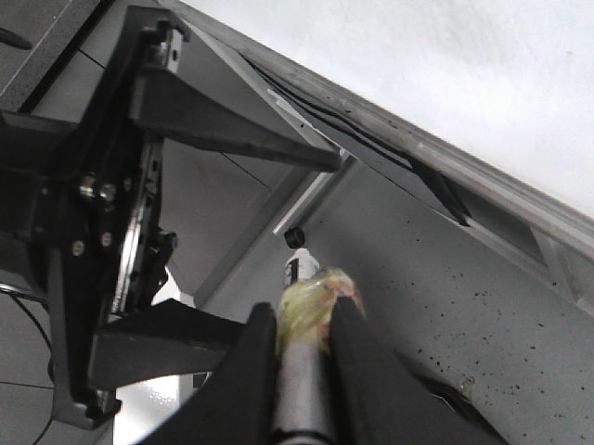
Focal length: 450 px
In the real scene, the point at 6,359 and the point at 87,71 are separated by 0.669m, point to point.
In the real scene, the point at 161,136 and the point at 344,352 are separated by 0.142m, point to point.
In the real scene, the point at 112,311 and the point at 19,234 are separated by 0.048m, point to point.
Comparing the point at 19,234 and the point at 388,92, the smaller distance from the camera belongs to the point at 19,234.
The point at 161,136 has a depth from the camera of 0.196m.
